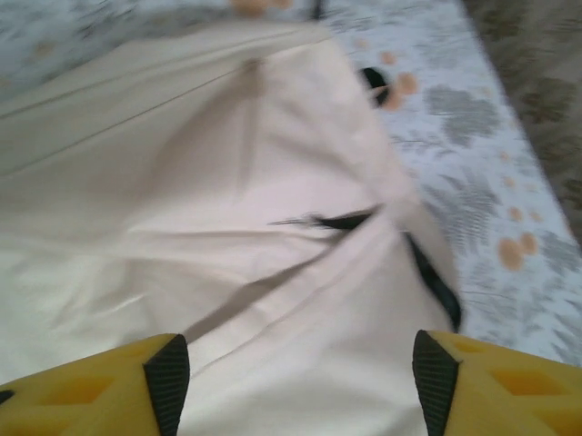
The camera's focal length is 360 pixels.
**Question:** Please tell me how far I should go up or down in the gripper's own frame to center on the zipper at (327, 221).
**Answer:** Down by 0.048m.

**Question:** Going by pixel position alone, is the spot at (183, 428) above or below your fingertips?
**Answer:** Below.

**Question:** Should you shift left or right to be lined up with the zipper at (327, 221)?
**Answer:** Right.

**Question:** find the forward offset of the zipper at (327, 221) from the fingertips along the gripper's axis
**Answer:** 0.172m.

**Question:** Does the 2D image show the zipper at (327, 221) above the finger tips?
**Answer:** Yes.

